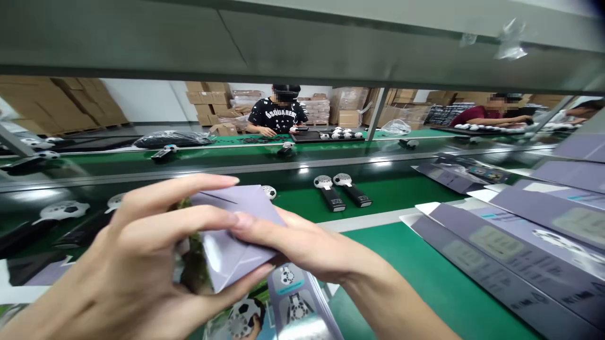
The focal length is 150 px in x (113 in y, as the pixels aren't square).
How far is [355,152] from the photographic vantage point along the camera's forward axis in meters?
1.249

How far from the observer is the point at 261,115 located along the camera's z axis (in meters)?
1.233

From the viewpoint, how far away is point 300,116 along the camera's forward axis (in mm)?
1407

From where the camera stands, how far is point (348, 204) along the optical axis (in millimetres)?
429

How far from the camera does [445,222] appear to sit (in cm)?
30.3

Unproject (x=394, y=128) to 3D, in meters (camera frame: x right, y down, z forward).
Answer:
(0.852, -0.508, 1.436)

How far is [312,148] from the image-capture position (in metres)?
1.239

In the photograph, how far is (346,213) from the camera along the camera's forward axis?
407mm

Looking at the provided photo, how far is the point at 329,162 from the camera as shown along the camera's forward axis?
131.8cm

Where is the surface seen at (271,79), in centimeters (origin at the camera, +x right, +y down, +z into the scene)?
(-24.3, -78.6, 99.3)

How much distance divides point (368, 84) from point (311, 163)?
848 millimetres

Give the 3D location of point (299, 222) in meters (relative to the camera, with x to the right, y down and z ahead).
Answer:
(-0.007, 0.068, 0.138)

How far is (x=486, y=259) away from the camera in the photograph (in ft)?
0.804
